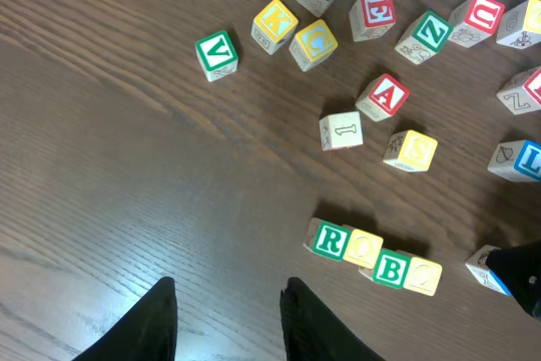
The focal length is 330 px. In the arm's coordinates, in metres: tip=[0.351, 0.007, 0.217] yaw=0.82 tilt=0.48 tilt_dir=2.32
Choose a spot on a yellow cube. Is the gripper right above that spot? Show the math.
Yellow cube: pixel (361, 254)
Spot straight below the gripper: (216, 220)
Offset right in the image ≈ 0.131 m
Offset up in the image ≈ -0.027 m
Image right, in the arm's axes = (cos(yaw), sin(yaw)) = (cos(0.82), sin(0.82)) = (0.682, 0.731)
Image up, in the arm's axes = (-sin(yaw), cos(yaw)) = (-0.731, 0.682)
Move = offset right * image right + offset up * image up = 0.131 * (0.682, 0.731) + (-0.027) * (-0.731, 0.682) = (0.109, 0.077) m
New position = tip + move = (0.351, 0.007) + (0.109, 0.077) = (0.460, 0.084) m
Length of the move = sqrt(0.109^2 + 0.077^2) = 0.133 m
Lined up (within 0.02 m)? 0.133 >= 0.02, so no
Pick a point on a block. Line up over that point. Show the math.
Block: pixel (412, 146)
Spot straight below the gripper: (216, 220)
Offset right in the image ≈ 0.175 m
Offset up in the image ≈ 0.070 m
Image right, in the arm's axes = (cos(yaw), sin(yaw)) = (cos(0.82), sin(0.82)) = (0.682, 0.731)
Image up, in the arm's axes = (-sin(yaw), cos(yaw)) = (-0.731, 0.682)
Move = offset right * image right + offset up * image up = 0.175 * (0.682, 0.731) + 0.070 * (-0.731, 0.682) = (0.068, 0.176) m
New position = tip + move = (0.351, 0.007) + (0.068, 0.176) = (0.419, 0.183) m
Length of the move = sqrt(0.068^2 + 0.176^2) = 0.189 m
Lined up before moving (within 0.02 m)? 0.189 >= 0.02, so no
